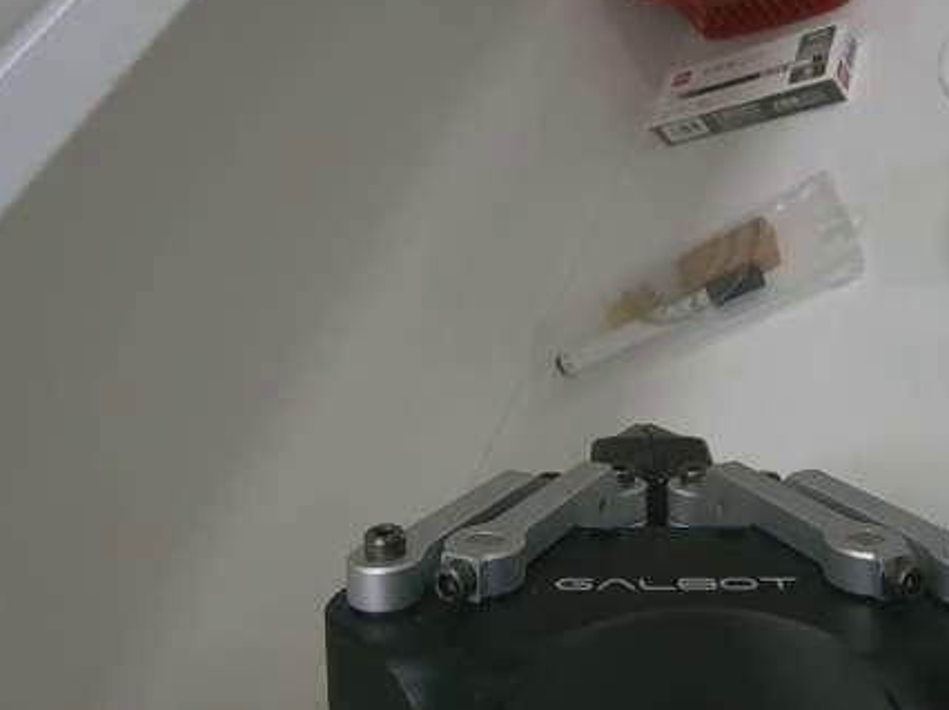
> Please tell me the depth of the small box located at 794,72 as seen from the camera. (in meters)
0.581
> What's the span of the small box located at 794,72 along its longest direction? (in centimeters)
14.8
